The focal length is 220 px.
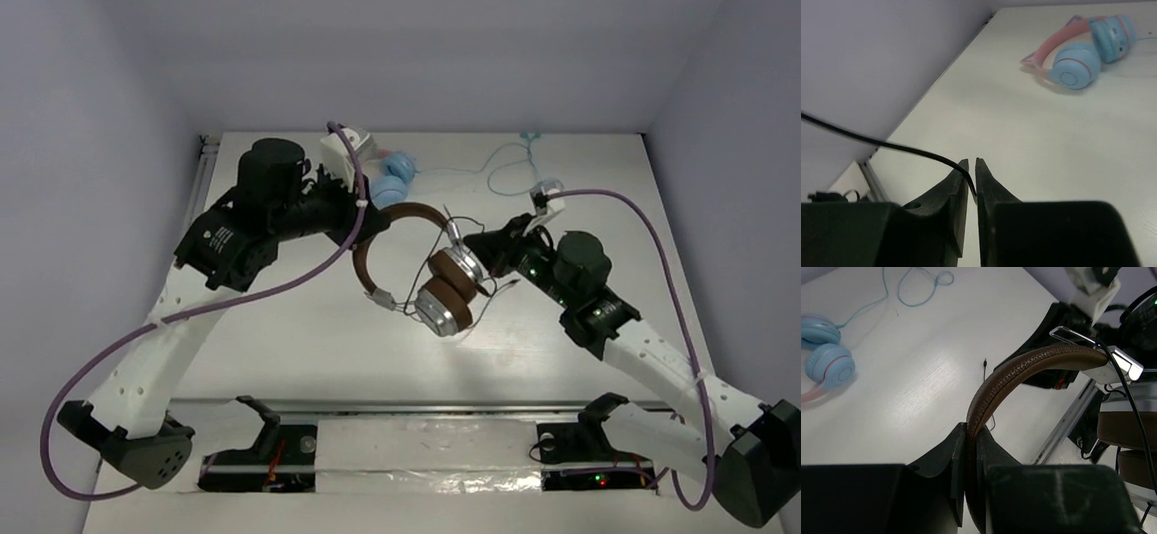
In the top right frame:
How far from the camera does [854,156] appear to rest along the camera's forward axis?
2.386ft

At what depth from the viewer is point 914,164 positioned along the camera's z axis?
0.57m

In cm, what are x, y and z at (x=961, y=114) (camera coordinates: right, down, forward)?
(-4.7, -5.2, 57.1)

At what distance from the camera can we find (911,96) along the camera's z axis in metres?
0.77

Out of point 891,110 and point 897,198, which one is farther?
point 891,110

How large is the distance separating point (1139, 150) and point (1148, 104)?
8.4cm

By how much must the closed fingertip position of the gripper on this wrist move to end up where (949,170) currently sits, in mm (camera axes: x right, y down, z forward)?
(-62, 59, 343)

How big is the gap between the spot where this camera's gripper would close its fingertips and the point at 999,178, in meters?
0.28

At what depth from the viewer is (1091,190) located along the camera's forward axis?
1.060ft

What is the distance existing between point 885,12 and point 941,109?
1.075 ft

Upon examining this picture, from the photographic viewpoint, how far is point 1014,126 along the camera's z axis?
0.46 m

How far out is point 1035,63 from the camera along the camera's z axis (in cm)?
48.1

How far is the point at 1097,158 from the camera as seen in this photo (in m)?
0.34

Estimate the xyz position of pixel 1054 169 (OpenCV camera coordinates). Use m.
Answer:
(0.125, 0.058, 0.369)

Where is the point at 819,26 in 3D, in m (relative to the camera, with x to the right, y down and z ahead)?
(-0.412, -0.278, 0.556)

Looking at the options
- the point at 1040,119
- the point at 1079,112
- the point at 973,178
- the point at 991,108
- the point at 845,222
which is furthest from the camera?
the point at 991,108

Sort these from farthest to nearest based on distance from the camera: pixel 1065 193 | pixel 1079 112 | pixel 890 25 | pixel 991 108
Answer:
pixel 890 25 > pixel 991 108 > pixel 1079 112 > pixel 1065 193

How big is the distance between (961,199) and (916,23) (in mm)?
744

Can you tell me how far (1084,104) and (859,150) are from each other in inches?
26.99

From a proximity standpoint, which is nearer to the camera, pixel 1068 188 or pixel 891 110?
pixel 1068 188

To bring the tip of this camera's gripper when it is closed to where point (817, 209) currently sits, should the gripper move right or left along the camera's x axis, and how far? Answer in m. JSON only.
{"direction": "left", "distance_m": 0.020}

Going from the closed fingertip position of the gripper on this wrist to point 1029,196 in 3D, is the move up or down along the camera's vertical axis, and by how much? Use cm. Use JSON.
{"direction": "down", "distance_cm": 8.4}

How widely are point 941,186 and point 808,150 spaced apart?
2.405 ft

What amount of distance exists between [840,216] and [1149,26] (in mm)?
565

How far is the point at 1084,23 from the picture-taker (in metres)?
0.48

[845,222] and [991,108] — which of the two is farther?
[991,108]

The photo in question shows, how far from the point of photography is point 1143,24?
43.0cm
